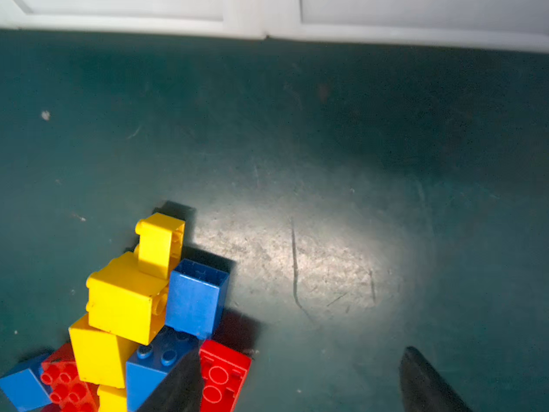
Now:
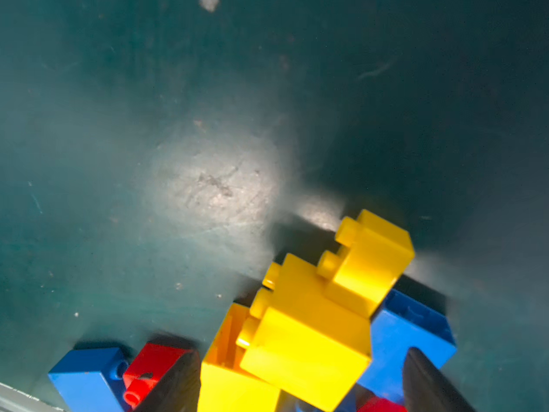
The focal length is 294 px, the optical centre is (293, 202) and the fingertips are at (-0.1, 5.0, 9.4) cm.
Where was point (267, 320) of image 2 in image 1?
[92, 286]
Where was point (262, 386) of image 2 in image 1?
[106, 336]
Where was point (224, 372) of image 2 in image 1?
[82, 331]
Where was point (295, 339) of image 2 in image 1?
[110, 296]
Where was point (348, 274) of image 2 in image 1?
[144, 252]
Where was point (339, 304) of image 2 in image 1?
[146, 273]
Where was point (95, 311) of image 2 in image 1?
[27, 326]
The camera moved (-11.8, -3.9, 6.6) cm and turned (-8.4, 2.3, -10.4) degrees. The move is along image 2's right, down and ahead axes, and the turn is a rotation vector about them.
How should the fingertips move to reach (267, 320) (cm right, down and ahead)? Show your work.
Same point in image 1: (92, 286)
Lens distortion: small
Without the rotation = (92, 286) rotated by (8.4, -2.3, 10.4) degrees = (71, 204)
Parallax in x = 71 - 267 = -196 px
Pixels from centre = 71 - 293 = -222 px
Depth = (focal length * move right - pixels from centre * move ahead) / parallax = (294 * (-11.8) - (-222) * 6.6) / (-196) = (-3469.2 - (-1465.2)) / (-196) = -2004 / (-196) = 10.2 cm
Right of the camera ≈ -0.9 cm
Down from the camera ≈ 3.8 cm
Offset = (right, down, depth) - fingertips = (-0.9, 3.8, 10.2) - (-0.1, 5.0, 9.4) = (-0.8, -1.2, 0.8) cm
Between the fingers? maybe
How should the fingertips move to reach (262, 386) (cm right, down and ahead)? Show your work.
Same point in image 1: (106, 336)
Lens distortion: small
Without the rotation = (106, 336) rotated by (8.4, -2.3, 10.4) degrees = (81, 255)
Parallax in x = 81 - 262 = -181 px
Pixels from centre = 81 - 293 = -212 px
Depth = (focal length * move right - pixels from centre * move ahead) / parallax = (294 * (-11.8) - (-212) * 6.6) / (-181) = (-3469.2 - (-1399.2)) / (-181) = -2070 / (-181) = 11.4 cm
Right of the camera ≈ -1.2 cm
Down from the camera ≈ 6.7 cm
Offset = (right, down, depth) - fingertips = (-1.2, 6.7, 11.4) - (-0.1, 5.0, 9.4) = (-1.1, 1.7, 2.0) cm
Between the fingers? no
